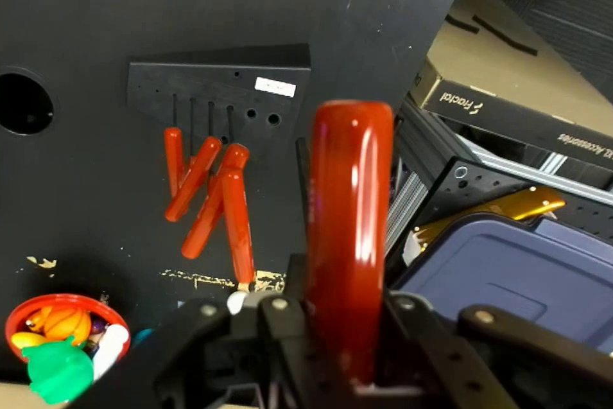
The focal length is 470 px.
Query: How much distance separates the camera from the red-orange handle at 174,159 in inches?
Result: approx. 14.6 inches
Query: What's the camera depth reading for the red-orange T-handle hex key at 352,149 in inches?
Result: approx. 4.7 inches
Query: Before I do anything, I need to know how wide the red-orange T-handle hex key at 352,149 is. [inches]
Result: approx. 0.8 inches
